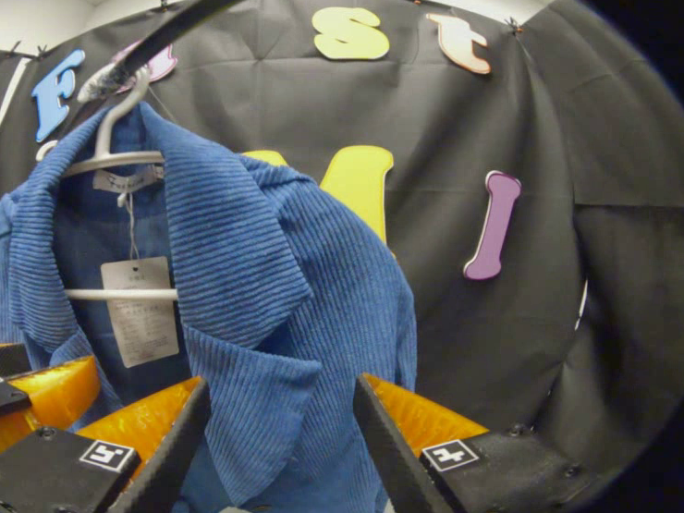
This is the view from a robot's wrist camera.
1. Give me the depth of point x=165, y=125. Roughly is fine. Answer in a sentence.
Looking through the camera, point x=165, y=125 is about 13 centimeters away.
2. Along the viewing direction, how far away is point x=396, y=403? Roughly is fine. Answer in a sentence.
Point x=396, y=403 lies at roughly 11 centimeters from the camera.
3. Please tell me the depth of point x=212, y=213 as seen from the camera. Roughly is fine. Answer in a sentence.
The distance from the camera to point x=212, y=213 is 13 centimeters.
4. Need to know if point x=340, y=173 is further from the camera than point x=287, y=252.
yes
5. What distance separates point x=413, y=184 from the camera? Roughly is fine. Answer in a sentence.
Point x=413, y=184 lies at roughly 60 centimeters from the camera.
